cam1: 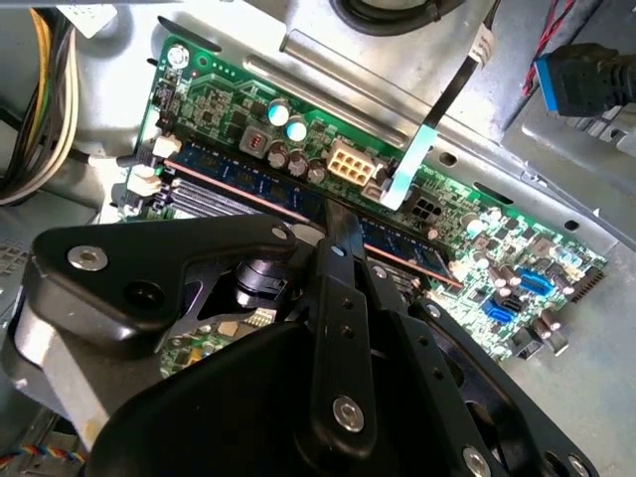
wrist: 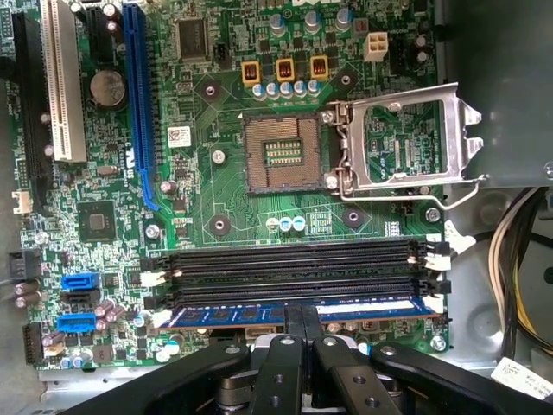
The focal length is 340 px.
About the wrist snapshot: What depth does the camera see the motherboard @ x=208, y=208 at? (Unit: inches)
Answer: 7.6 in
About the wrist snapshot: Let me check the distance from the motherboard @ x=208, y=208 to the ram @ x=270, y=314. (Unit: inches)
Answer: 2.6 in
